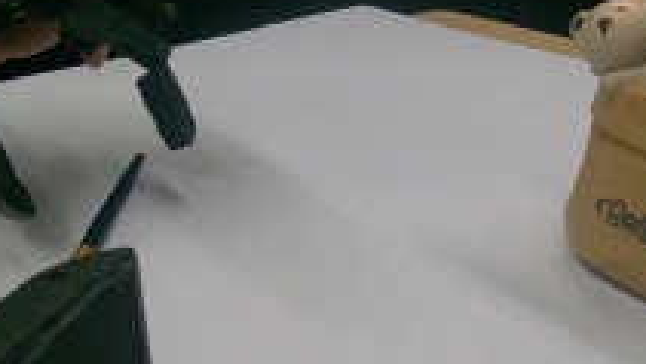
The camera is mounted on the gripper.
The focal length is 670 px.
From the viewpoint of this photo, the spot at (476, 237) is 28.5 cm away.
The spot at (494, 353) and the spot at (561, 279) are 5.2 cm apart.
Measured from the camera, the closer of the spot at (494, 353) and the spot at (552, 126) is the spot at (494, 353).
A string stretched from the spot at (476, 237) to the spot at (552, 126) would measure 13.6 cm.
